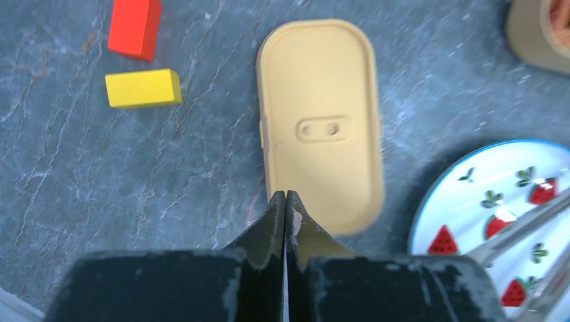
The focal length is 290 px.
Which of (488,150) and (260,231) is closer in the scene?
(260,231)

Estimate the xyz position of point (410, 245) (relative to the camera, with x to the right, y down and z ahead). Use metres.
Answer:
(0.111, 0.077, 0.266)

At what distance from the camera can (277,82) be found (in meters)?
0.251

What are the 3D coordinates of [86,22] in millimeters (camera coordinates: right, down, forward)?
(-169, -116, 239)

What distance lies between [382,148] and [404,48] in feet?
0.307

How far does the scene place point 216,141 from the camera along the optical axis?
10.24 inches

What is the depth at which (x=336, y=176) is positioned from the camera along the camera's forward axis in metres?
0.265

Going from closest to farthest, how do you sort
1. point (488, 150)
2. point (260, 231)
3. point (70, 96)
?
point (260, 231) → point (70, 96) → point (488, 150)

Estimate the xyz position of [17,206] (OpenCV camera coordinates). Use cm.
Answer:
(-23.9, 3.9, 25.2)

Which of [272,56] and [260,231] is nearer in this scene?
[260,231]

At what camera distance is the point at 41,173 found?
251 mm

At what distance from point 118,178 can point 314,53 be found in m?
0.205

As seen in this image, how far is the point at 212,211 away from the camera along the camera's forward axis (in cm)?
26.7

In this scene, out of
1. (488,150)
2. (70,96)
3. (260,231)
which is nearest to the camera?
(260,231)

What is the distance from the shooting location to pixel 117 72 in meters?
0.246

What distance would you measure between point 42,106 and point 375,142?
29.0 cm

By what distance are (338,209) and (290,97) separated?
0.111 meters

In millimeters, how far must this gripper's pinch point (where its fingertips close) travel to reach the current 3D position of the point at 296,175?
112

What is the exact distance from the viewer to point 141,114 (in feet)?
0.826

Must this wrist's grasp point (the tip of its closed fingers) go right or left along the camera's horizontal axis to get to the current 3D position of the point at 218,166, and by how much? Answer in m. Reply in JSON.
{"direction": "left", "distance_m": 0.063}

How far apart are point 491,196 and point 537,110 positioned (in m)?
0.097

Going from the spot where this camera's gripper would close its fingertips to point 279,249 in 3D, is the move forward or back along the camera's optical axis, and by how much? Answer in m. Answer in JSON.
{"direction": "back", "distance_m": 0.068}

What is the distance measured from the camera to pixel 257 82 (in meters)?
0.254

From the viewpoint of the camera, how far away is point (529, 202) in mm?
284

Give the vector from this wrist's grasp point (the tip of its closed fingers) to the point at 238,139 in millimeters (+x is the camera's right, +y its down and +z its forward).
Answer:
(-44, -39, 112)

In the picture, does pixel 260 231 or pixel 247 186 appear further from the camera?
pixel 247 186
